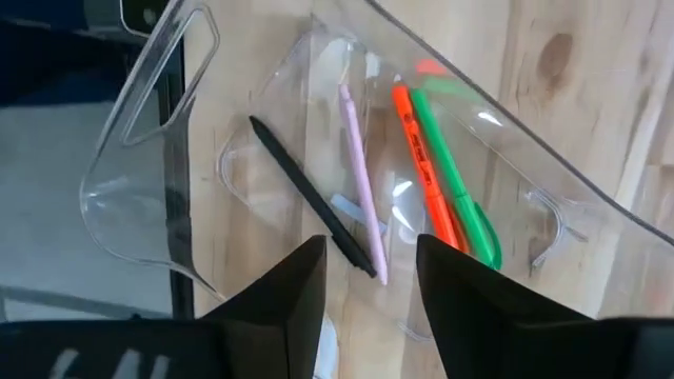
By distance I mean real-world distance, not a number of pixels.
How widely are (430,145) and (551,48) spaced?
0.305ft

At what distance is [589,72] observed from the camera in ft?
0.686

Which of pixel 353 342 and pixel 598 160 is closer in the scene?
pixel 598 160

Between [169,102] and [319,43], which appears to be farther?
[169,102]

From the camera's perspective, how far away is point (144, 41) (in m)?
0.243

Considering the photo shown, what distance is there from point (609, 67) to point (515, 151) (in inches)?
2.79

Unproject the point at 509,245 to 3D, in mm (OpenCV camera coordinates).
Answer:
(118, 40, 242)

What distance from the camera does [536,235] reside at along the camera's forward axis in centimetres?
23.7

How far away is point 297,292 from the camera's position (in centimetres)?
6.7

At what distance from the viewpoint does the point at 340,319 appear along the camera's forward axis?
0.279m

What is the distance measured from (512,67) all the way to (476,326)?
198 millimetres

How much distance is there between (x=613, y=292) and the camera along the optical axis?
9.36 inches

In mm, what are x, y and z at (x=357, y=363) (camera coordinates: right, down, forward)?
(13, 147, 288)

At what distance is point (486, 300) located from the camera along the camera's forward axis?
65 mm

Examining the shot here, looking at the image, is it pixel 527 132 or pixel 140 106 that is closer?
pixel 527 132

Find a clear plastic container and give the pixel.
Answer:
(137, 158)

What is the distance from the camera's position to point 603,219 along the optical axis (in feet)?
0.746

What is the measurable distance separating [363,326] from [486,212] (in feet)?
0.435
